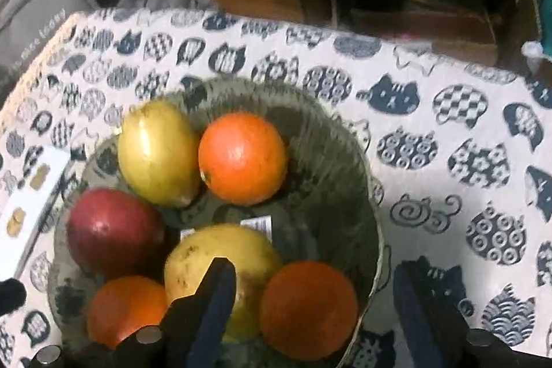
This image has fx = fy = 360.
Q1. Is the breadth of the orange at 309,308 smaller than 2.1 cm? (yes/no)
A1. no

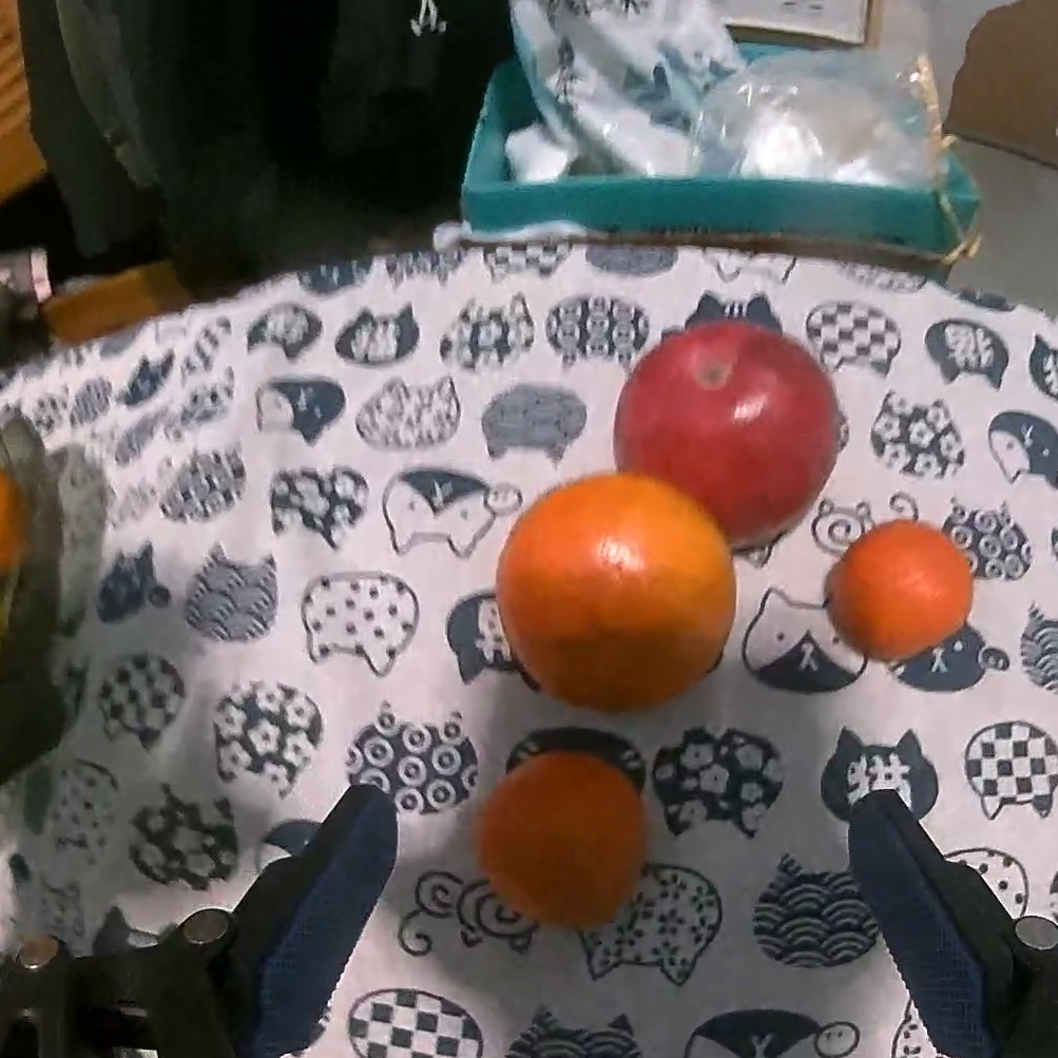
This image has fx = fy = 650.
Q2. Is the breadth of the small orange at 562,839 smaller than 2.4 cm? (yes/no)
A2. no

